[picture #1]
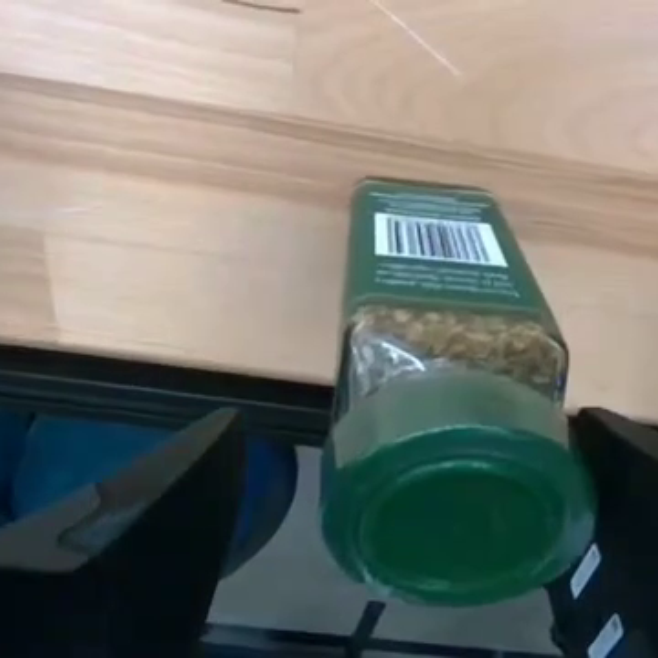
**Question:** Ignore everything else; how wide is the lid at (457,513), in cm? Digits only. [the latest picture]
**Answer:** 4.1

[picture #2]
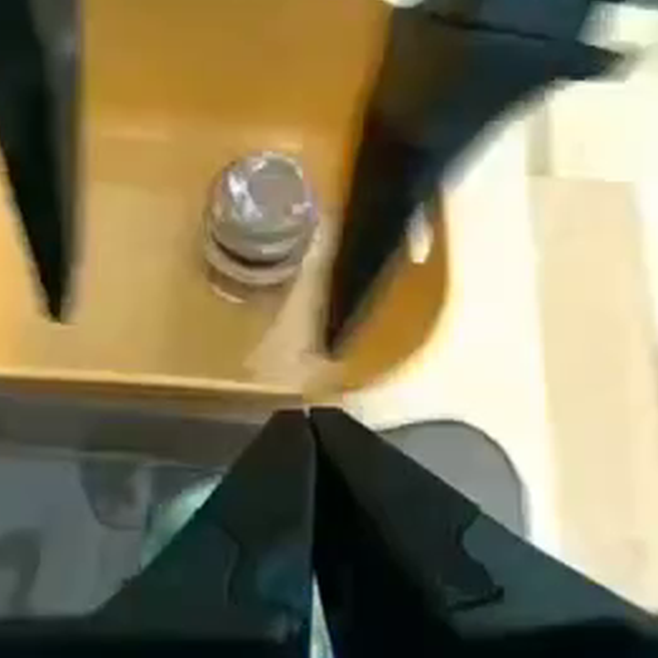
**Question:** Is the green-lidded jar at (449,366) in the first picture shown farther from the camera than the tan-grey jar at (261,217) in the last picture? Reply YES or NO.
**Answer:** NO

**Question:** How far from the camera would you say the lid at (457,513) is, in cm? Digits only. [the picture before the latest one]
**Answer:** 9.3

